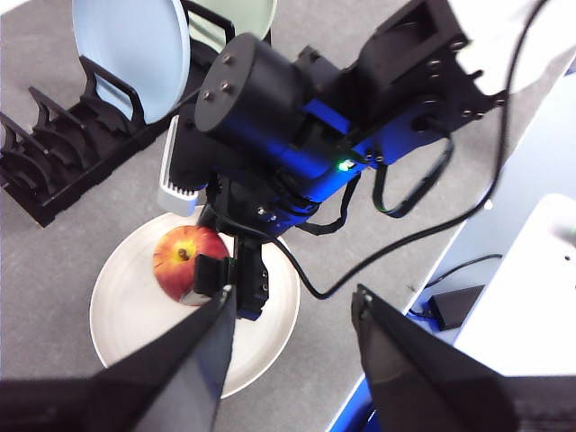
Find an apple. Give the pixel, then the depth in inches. x=180, y=256, 14.1 inches
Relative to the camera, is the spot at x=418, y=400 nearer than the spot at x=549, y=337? Yes.
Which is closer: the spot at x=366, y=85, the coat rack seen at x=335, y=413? I'd need a view that shows the coat rack, and this one doesn't.
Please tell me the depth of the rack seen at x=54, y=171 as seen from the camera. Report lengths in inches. 18.6 inches.
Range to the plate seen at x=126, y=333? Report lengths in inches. Roughly 15.5 inches from the viewpoint.
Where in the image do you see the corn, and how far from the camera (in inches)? I don't see any corn in this image.
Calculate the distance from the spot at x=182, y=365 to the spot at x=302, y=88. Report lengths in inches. It's about 6.4 inches.
